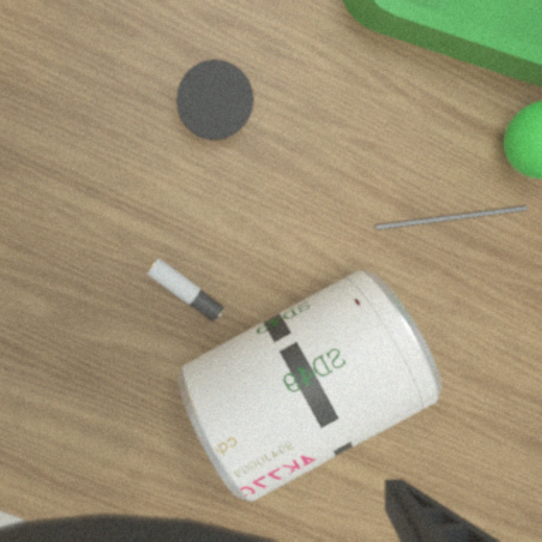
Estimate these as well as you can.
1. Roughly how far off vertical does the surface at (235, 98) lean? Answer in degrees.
roughly 90 degrees
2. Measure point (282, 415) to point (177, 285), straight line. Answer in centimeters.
roughly 9 cm
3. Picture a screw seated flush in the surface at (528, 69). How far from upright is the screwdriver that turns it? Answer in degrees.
roughly 90 degrees
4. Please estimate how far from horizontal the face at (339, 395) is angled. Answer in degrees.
roughly 4 degrees
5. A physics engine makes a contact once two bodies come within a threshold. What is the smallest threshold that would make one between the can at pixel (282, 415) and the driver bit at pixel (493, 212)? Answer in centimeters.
roughly 3 cm
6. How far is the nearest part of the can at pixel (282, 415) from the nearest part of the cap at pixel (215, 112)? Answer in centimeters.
roughly 9 cm
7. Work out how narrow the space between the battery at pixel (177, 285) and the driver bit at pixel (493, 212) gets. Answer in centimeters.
roughly 9 cm
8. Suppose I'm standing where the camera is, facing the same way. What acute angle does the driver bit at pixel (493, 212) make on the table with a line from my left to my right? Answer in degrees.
roughly 6 degrees
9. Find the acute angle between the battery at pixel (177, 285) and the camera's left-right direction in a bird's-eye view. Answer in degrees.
roughly 38 degrees
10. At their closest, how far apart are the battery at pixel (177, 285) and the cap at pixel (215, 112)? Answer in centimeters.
roughly 7 cm
